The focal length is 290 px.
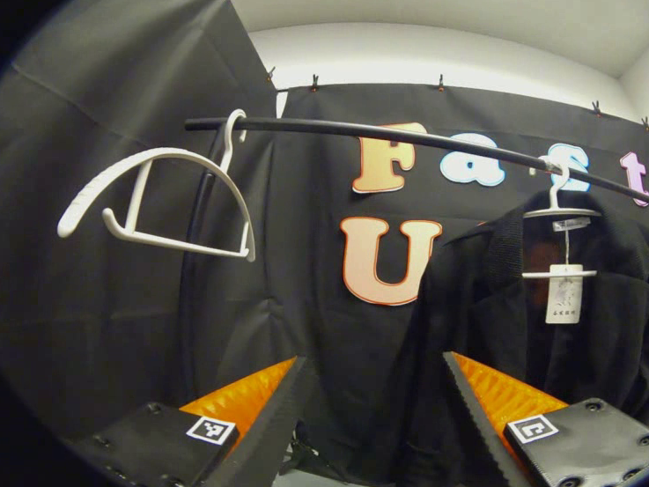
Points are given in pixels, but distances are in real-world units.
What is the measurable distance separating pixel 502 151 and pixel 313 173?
81.8 cm

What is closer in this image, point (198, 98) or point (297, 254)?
point (198, 98)

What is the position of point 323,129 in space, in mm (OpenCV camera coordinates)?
(-6, -162, 327)

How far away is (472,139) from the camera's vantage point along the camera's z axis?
849mm

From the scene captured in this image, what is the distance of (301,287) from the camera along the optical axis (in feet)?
3.400

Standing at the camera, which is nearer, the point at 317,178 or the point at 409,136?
the point at 409,136

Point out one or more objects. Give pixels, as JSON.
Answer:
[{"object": "empty white plastic hanger", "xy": [165, 201]}]

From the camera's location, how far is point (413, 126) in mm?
937

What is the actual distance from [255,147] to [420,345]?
3.118 ft

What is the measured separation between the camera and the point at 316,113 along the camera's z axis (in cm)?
111.8

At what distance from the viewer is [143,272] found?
21.99 inches

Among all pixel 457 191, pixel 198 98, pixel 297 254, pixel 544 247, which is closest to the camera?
pixel 544 247

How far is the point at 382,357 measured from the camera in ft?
2.958

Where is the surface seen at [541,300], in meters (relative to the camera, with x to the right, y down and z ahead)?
(0.286, 0.094, 0.290)

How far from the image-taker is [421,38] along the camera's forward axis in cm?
114.6

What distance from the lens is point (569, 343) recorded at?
24.2cm

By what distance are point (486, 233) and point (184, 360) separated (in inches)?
17.52

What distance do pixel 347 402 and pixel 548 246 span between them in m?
0.971
